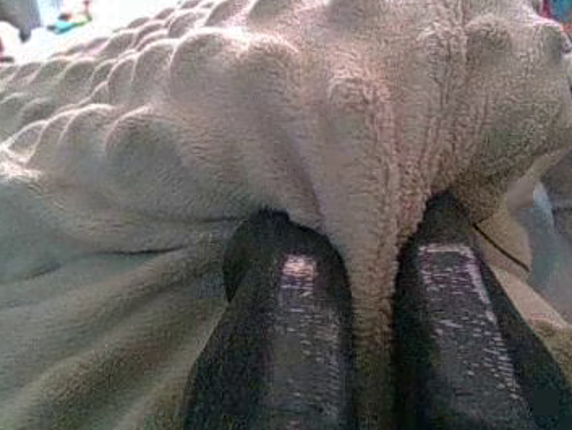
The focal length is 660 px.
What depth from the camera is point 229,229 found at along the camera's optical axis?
102 mm

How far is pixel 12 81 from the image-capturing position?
0.687 feet

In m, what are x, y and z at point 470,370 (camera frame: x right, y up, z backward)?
(0.017, -0.014, -0.061)

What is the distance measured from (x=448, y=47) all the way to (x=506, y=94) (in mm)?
12

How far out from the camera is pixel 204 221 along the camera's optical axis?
105 millimetres

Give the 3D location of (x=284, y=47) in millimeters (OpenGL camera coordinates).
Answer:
(0, 23, -90)

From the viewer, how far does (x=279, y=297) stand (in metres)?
0.068

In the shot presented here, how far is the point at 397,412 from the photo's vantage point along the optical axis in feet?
0.222

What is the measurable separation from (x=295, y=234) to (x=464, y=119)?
0.031 metres

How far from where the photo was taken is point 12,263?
0.126 meters

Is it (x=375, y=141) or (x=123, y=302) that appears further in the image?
(x=123, y=302)

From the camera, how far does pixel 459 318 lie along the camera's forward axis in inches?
2.58

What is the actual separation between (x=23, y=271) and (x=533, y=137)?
93mm

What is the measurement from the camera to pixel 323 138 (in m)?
0.079

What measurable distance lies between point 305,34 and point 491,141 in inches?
1.23

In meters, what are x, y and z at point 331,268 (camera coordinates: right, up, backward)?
(0.005, -0.006, -0.073)

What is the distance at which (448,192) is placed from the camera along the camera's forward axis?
0.293ft

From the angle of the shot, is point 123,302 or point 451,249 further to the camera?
point 123,302

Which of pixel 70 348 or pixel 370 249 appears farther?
pixel 70 348

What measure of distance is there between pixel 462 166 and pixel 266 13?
0.041 m

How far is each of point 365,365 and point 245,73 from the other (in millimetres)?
42
